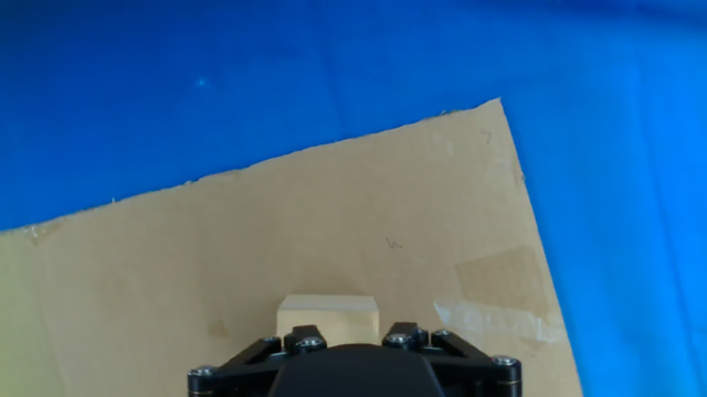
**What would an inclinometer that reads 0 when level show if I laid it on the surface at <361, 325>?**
4°

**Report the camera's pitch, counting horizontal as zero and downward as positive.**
88°

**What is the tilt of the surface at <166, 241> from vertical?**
88°

